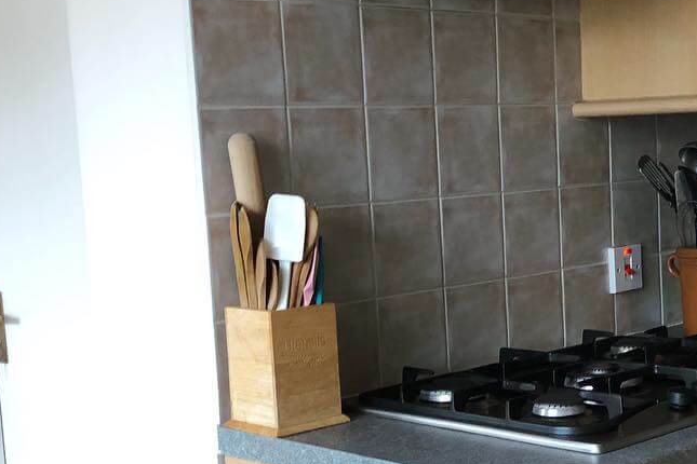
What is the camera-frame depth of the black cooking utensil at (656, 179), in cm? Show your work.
Opposite edges: (637, 160), (677, 209)
Actual span across the view ≈ 12.3 cm
Span in the image = √((677 - 637)² + (209 - 160)²) = 63 px
Focal length ≈ 1240 px
Depth = focal length · actual span / span in the image = 1240 · 12.3 / 63 = 242.1 cm
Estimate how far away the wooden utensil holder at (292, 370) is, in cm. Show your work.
Opposite edges: (285, 310), (285, 437)
Actual span across the view ≈ 17.7 cm
Span in the image = 437 - 310 = 127 px
Depth = focal length · actual span / span in the image = 1240 · 17.7 / 127 = 172.8 cm
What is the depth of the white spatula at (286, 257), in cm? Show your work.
Opposite edges: (287, 194), (279, 309)
Actual span across the view ≈ 16.1 cm
Span in the image = √((287 - 279)² + (309 - 194)²) = 115 px
Depth = focal length · actual span / span in the image = 1240 · 16.1 / 115 = 173.6 cm
